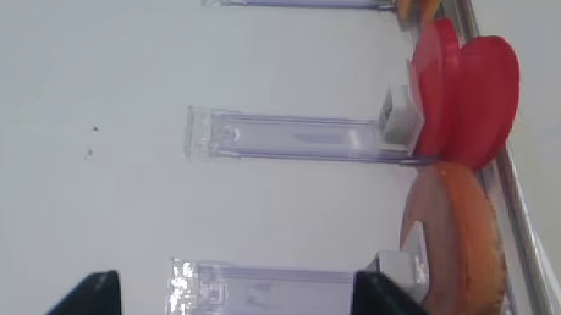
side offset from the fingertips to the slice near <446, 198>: Right: 3.7 inches.
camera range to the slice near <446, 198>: 10.3 inches.
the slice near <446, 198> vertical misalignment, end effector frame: Down: 1.7 inches.
